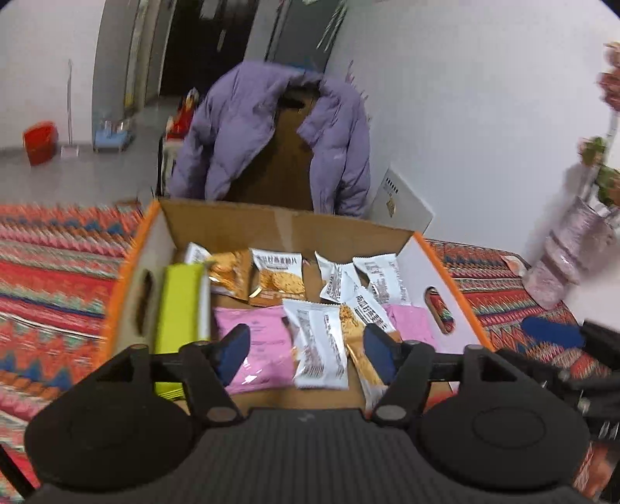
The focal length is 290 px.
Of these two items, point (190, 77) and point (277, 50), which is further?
point (190, 77)

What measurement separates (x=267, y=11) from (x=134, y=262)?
4.493 m

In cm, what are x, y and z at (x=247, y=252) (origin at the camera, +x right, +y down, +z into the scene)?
(-6.8, -0.6, 32.1)

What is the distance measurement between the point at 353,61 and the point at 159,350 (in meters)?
2.229

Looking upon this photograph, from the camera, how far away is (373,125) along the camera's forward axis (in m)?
1.507

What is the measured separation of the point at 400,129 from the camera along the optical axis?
126.9 centimetres

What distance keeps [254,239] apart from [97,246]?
201 millimetres

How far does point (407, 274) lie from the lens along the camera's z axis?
376 mm

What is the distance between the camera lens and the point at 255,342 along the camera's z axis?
24.0 centimetres

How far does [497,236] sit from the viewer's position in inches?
29.66

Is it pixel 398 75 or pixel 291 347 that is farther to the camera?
pixel 398 75

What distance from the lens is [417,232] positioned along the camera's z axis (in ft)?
1.222

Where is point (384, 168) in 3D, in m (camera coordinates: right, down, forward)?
(0.391, -0.457, 1.399)

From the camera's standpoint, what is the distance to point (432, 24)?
945mm

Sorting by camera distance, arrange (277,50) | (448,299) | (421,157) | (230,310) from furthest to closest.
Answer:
(277,50) → (421,157) → (448,299) → (230,310)

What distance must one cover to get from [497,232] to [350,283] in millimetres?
681

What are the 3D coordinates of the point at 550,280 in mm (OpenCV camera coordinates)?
(507, 46, 447)

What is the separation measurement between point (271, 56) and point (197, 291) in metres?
2.653

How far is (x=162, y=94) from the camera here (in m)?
3.482

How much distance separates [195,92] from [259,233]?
1.564 metres

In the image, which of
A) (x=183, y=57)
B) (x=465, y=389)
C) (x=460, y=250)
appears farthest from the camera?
(x=183, y=57)

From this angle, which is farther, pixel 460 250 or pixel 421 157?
pixel 421 157

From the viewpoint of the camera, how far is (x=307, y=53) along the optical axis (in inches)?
85.49
